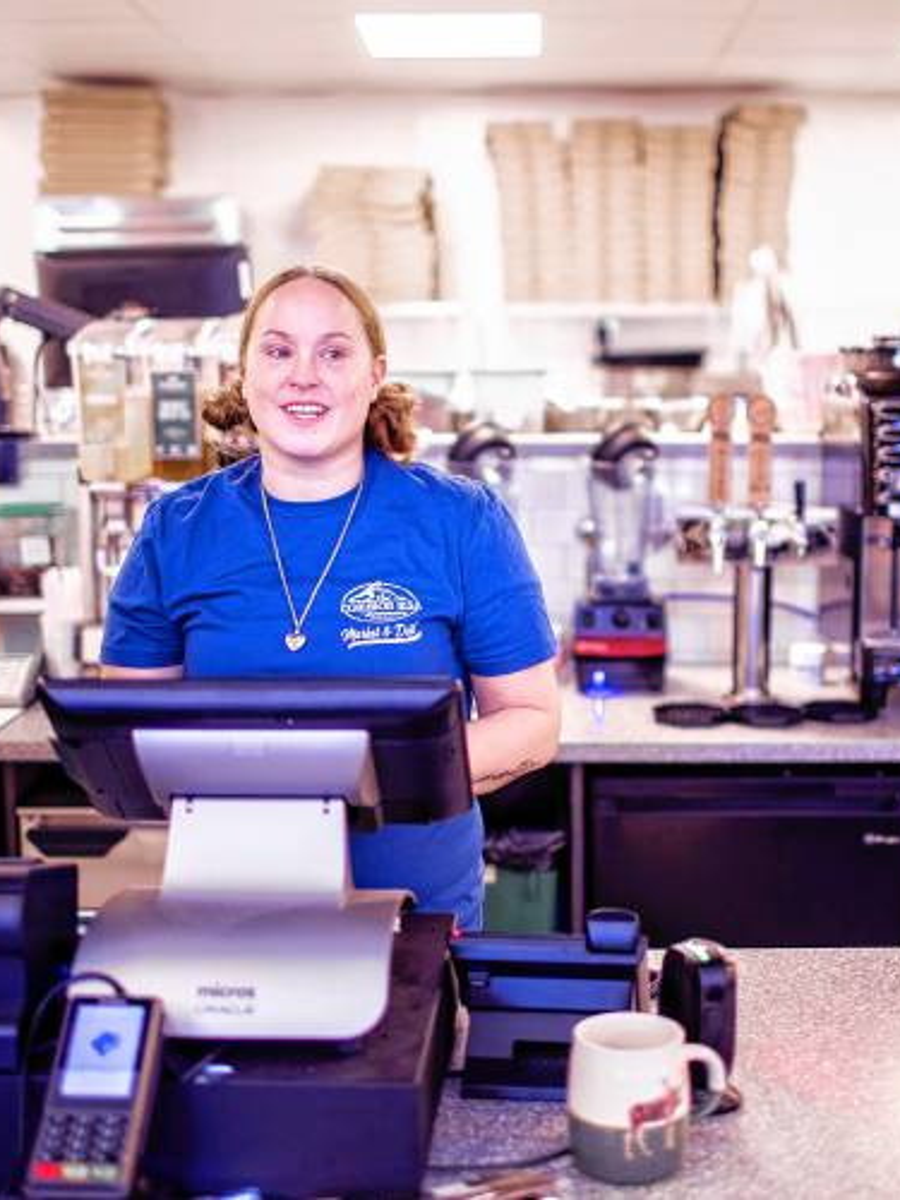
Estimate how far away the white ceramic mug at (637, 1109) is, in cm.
154.4
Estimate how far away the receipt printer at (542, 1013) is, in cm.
175.0
